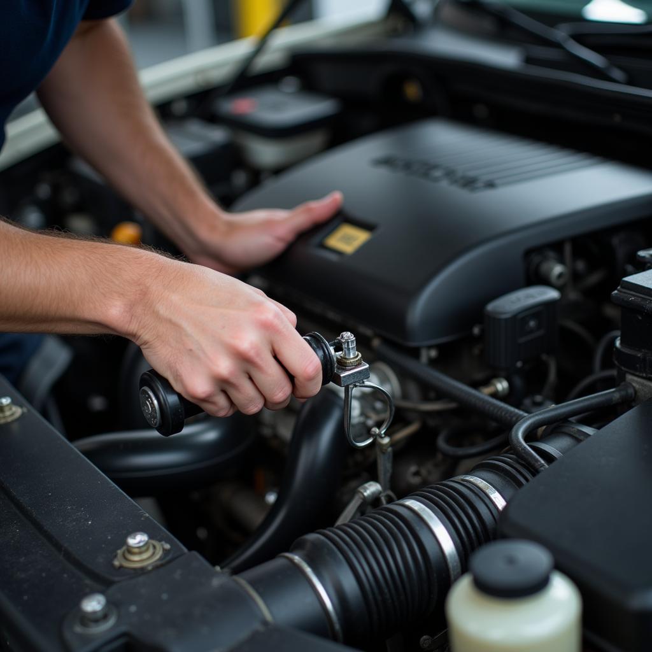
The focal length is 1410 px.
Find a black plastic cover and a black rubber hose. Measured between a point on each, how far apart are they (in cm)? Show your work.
Black plastic cover: pixel (276, 111), depth ~ 175.6 cm
Black rubber hose: pixel (392, 555), depth ~ 93.6 cm
Offset across the image ~ 43.4 cm
Depth offset = 175.6 - 93.6 = 82.0 cm
Distance = sqrt(offset across the image**2 + depth offset**2) = sqrt(43.4**2 + 82.0**2) = 92.8 cm
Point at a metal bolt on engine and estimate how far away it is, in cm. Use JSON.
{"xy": [139, 551], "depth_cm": 91.5}
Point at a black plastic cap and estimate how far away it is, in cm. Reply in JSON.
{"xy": [511, 568], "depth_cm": 80.8}
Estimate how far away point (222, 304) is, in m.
0.976
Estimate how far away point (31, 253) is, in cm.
102.7
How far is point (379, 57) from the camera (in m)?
1.680
